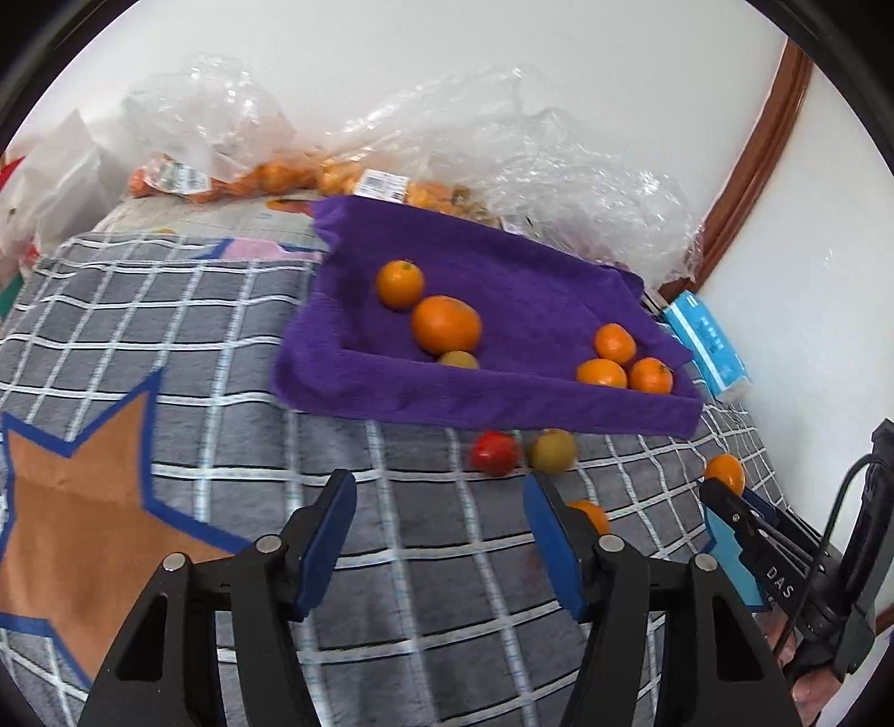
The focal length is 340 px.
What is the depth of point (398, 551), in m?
0.13
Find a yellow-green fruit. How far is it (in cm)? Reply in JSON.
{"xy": [554, 452], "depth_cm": 17.6}
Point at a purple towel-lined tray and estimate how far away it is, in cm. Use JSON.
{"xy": [502, 403], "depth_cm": 17.9}
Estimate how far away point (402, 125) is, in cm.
30.2
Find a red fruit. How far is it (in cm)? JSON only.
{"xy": [494, 452], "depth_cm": 16.4}
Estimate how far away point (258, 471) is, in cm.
12.9
